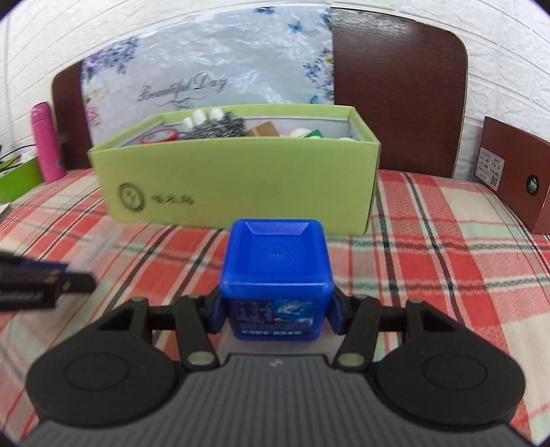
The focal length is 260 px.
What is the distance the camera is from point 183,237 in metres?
0.228

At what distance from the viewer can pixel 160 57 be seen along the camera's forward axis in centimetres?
32.4

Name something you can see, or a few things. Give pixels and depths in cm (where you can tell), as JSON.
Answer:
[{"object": "brown box", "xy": [512, 172]}, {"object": "blue cube-shaped container", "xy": [275, 265], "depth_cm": 11.4}, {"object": "dark brown board", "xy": [395, 86], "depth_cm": 29.6}]

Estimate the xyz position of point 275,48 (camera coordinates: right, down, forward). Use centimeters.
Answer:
(-0.1, -24.8, 30.0)

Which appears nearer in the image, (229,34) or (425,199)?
(425,199)

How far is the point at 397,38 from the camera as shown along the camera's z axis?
257mm

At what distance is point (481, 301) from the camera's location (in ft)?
0.483

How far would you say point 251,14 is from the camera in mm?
276

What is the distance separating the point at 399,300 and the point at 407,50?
330 mm

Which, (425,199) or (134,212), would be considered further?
(425,199)

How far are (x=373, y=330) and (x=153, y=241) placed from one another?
0.212 metres

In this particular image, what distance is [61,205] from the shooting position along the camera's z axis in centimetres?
30.3

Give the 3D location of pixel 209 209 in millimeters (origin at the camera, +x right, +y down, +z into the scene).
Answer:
(-61, -13, 228)

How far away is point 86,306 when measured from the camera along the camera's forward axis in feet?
0.506

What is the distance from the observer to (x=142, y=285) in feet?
0.581

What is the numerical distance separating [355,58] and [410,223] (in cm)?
23.6

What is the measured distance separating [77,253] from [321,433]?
0.279m

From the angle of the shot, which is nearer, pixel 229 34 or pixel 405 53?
pixel 405 53
